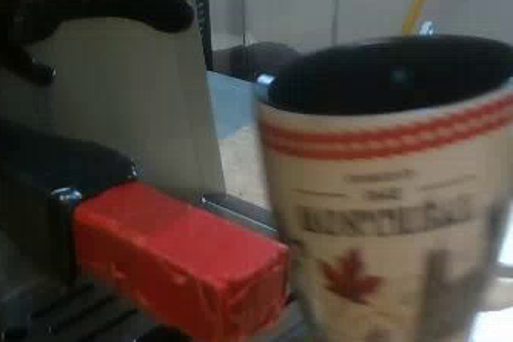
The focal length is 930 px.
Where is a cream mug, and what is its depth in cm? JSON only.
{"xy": [399, 139], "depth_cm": 24.9}
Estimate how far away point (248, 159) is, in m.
0.528
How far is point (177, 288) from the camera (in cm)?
18.2
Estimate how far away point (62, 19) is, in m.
0.359
